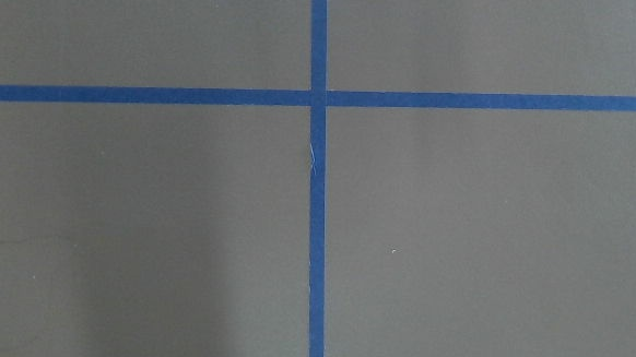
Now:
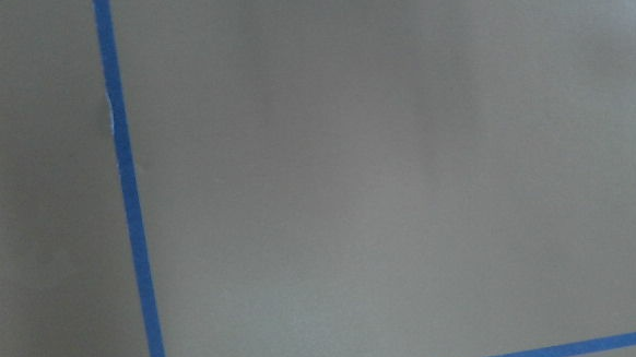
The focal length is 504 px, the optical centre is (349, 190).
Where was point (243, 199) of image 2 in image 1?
out of view
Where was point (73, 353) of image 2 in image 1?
out of view
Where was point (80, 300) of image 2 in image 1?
out of view
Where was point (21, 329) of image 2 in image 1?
out of view
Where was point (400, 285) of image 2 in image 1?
out of view
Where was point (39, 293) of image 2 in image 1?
out of view
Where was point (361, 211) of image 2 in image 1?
out of view
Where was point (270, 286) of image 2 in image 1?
out of view
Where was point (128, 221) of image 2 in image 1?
out of view
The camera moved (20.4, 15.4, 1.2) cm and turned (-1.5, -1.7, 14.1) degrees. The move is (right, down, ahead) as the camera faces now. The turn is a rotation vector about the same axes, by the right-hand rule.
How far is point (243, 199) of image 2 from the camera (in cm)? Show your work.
Same point in image 1: out of view, so can't triangulate
Estimated depth ≈ 34.2 cm
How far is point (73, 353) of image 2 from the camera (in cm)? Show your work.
Same point in image 1: out of view, so can't triangulate
Estimated depth ≈ 34.2 cm
